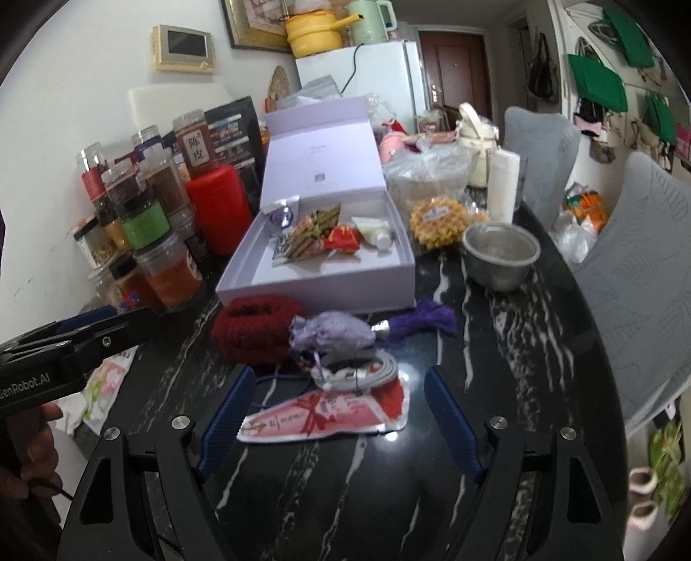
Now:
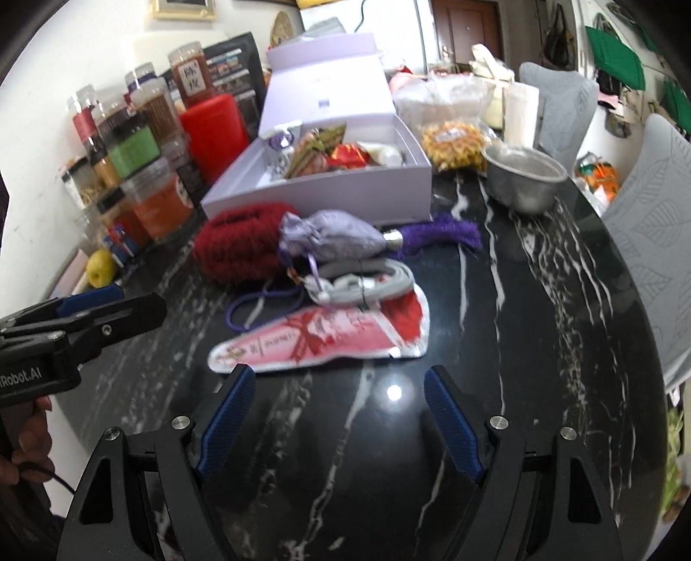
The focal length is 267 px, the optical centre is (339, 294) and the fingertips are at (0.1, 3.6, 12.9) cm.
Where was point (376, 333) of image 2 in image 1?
[367, 413]
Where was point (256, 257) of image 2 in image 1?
[269, 348]
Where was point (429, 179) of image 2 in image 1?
[412, 275]
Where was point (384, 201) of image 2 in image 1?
[374, 294]
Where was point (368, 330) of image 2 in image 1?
[361, 411]
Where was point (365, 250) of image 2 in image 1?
[358, 347]
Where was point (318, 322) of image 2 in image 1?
[322, 404]
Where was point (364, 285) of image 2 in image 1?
[358, 375]
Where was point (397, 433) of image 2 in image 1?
[384, 485]
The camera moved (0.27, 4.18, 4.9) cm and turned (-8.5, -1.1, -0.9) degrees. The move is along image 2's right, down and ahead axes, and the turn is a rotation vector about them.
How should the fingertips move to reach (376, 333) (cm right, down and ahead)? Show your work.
In image 1: (367, 413)
Lens distortion: too large to triangulate
Depth ~ 16.1 cm
Right of the camera = (x - centre x) * depth / focal length = (376 - 339) * 16.1 / 267 = 2.2 cm
Down from the camera = (y - centre y) * depth / focal length = (333 - 294) * 16.1 / 267 = 2.4 cm
Offset = (right, down, depth) - fingertips = (2.2, 2.4, 16.1) - (0.1, 3.6, 12.9) = (2.1, -1.2, 3.2) cm
Between the fingers? no
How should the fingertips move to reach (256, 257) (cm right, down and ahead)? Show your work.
In image 1: (269, 348)
Lens distortion: too large to triangulate
Depth ~ 19.7 cm
Right of the camera ~ -6.4 cm
Down from the camera ~ -2.9 cm
Offset = (right, down, depth) - fingertips = (-6.4, -2.9, 19.7) - (0.1, 3.6, 12.9) = (-6.5, -6.5, 6.8) cm
Between the fingers? no
